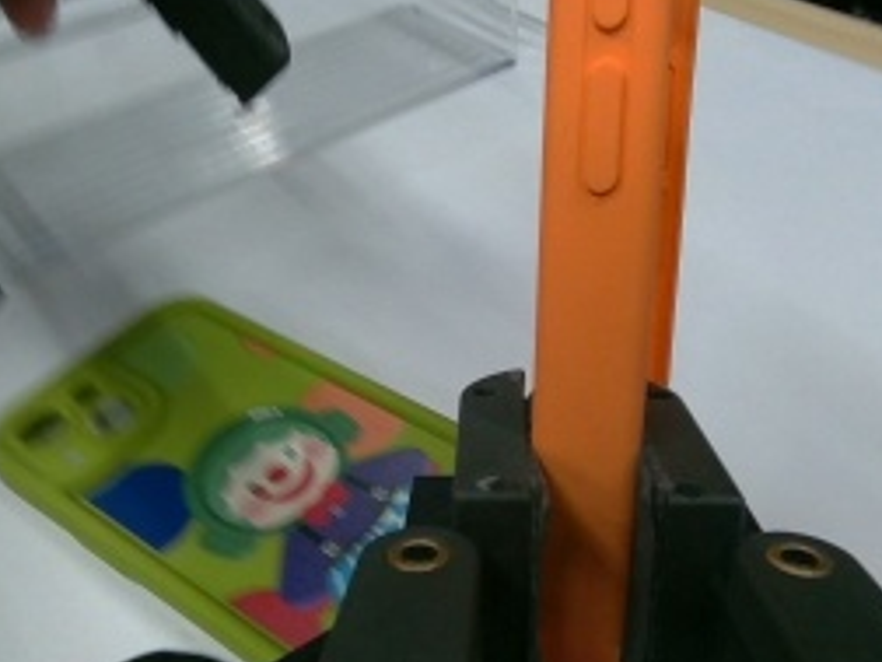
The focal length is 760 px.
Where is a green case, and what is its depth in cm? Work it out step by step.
Position in the image: (208, 450)
Edge pixels: (130, 574), (295, 343)
Size in the image = √((295 - 130)² + (574 - 343)²) = 284 px
Actual size ≈ 7.6 cm
Depth = focal length × actual size / size in the image = 760 × 7.6 / 284 = 20.3 cm
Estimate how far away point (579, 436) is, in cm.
7.8
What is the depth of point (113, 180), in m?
0.306
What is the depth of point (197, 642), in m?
0.174
